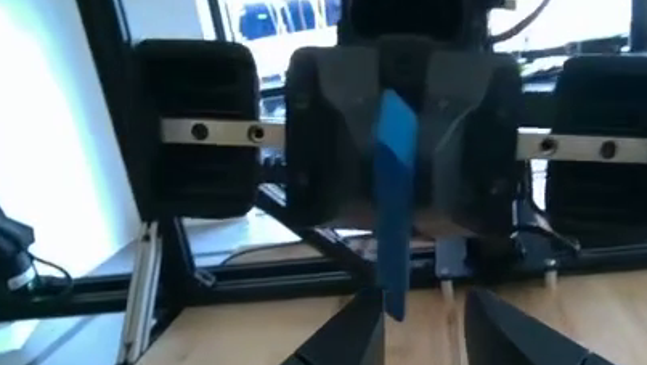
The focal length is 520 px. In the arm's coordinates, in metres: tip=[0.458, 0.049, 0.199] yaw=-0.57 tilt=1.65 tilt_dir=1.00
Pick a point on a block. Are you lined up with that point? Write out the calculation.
Block: at (395, 171)
Spot straight below the gripper: below the picture
Error right in the picture ~ -0.005 m
Error up in the picture ~ 0.022 m
Picture right, in the arm's axes = (cos(yaw), sin(yaw)) = (cos(-0.57), sin(-0.57)) = (0.842, -0.540)
Picture up, in the arm's axes = (-sin(yaw), cos(yaw)) = (0.540, 0.842)
Move = error right * picture right + error up * picture up = -0.005 * (0.842, -0.540) + 0.022 * (0.540, 0.842) = (0.008, 0.021) m
Target = tip + move = (0.458, 0.049) + (0.008, 0.021) = (0.466, 0.070) m
Distance to move = sqrt(0.008**2 + 0.021**2) = 0.022 m
Lined up (within 0.02 m)? 0.022 >= 0.02, so no
